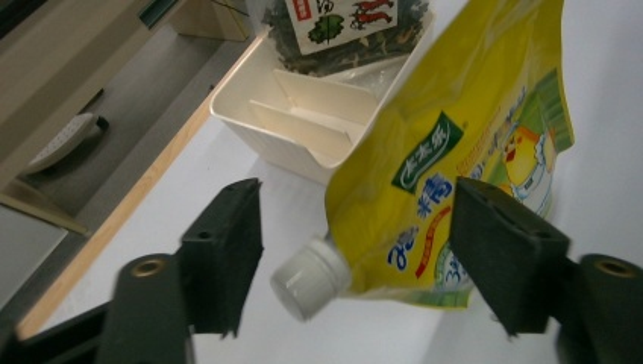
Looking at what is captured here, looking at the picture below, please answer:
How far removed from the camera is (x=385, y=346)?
0.802 ft

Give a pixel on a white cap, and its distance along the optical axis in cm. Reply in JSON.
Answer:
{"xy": [311, 278], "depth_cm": 9.8}

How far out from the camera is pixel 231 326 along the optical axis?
0.256ft

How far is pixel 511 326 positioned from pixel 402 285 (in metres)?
0.079

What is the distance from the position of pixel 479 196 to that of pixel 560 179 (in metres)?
0.239

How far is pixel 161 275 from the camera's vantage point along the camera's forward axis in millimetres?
66

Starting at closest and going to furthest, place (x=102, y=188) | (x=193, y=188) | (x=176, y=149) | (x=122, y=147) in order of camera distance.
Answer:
1. (x=193, y=188)
2. (x=176, y=149)
3. (x=102, y=188)
4. (x=122, y=147)

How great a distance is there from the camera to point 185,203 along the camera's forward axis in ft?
1.256

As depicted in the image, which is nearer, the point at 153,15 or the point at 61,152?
the point at 153,15

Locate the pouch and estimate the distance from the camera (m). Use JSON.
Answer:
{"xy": [455, 143], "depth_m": 0.134}

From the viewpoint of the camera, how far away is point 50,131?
1.125m

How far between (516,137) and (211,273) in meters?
0.163

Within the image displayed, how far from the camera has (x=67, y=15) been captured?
3.501ft

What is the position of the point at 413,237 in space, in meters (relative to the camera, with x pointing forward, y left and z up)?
(0.141, -0.040, -0.024)

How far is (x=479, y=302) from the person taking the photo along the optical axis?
0.787ft

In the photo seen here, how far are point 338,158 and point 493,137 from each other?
0.192m

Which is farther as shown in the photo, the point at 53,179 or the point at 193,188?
the point at 53,179

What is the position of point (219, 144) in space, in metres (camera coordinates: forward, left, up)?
(0.418, 0.129, 0.046)

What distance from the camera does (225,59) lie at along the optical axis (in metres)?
1.635
